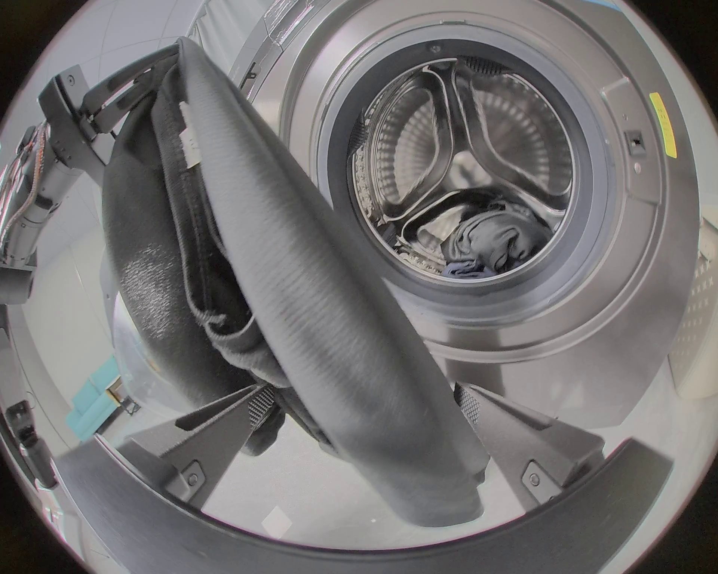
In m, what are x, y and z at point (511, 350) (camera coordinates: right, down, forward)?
(0.198, 0.084, 0.207)

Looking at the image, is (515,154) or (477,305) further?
(515,154)

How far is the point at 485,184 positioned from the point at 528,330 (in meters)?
0.323

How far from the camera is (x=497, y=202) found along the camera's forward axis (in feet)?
1.108

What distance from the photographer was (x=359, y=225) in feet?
0.954

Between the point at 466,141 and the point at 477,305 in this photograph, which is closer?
the point at 477,305

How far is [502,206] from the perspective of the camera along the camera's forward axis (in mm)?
328

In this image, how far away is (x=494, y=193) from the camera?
34.4cm

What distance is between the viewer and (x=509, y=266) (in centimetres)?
24.2

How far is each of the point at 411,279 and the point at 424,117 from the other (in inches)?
14.48

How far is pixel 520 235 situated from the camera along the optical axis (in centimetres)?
21.4

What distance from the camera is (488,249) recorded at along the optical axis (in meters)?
0.257

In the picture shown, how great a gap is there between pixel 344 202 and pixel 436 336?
237 mm

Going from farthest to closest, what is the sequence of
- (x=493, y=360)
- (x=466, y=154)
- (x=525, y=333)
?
(x=466, y=154) → (x=493, y=360) → (x=525, y=333)

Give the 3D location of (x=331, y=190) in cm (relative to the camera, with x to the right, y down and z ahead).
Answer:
(-3.7, -12.8, 23.9)

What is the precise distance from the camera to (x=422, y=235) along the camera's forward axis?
0.515 metres

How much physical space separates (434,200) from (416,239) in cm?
12.7

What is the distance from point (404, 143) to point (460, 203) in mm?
192

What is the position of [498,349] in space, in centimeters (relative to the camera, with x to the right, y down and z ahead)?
(18.6, 8.5, 22.0)

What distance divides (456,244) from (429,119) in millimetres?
286

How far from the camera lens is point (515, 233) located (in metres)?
0.219

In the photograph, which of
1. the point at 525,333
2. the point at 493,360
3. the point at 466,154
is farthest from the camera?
the point at 466,154
